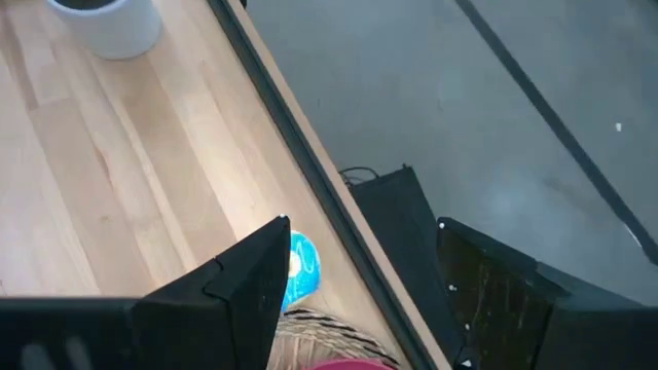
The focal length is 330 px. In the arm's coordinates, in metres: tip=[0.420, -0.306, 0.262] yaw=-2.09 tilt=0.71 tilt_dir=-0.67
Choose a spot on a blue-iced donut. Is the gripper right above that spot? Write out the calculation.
Blue-iced donut: pixel (299, 269)
Where the gripper would land: (308, 281)
Gap right in the picture: about -0.010 m
Gap up in the picture: about 0.011 m
Picture right, in the arm's axes = (cos(yaw), sin(yaw)) = (cos(-2.09), sin(-2.09)) = (-0.496, -0.868)
Picture up, in the arm's axes = (-sin(yaw), cos(yaw)) = (0.868, -0.496)
Move = gap right * picture right + gap up * picture up = -0.010 * (-0.496, -0.868) + 0.011 * (0.868, -0.496) = (0.015, 0.003) m
New position = tip + move = (0.420, -0.306) + (0.015, 0.003) = (0.435, -0.303) m
Length of the move = sqrt(0.015^2 + 0.003^2) = 0.015 m
Lined up (within 0.02 m)? 0.015 < 0.02, so yes
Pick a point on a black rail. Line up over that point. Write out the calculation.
Black rail: pixel (307, 154)
Where the gripper would land: (308, 281)
Gap right in the picture: about -0.004 m
Gap up in the picture: about 0.145 m
Picture right, in the arm's axes = (cos(yaw), sin(yaw)) = (cos(-2.09), sin(-2.09)) = (-0.496, -0.868)
Picture up, in the arm's axes = (-sin(yaw), cos(yaw)) = (0.868, -0.496)
Move = gap right * picture right + gap up * picture up = -0.004 * (-0.496, -0.868) + 0.145 * (0.868, -0.496) = (0.128, -0.068) m
New position = tip + move = (0.420, -0.306) + (0.128, -0.068) = (0.548, -0.374) m
Length of the move = sqrt(0.128^2 + (-0.068)^2) = 0.145 m
Already lined up (within 0.02 m)? 0.145 >= 0.02, so no
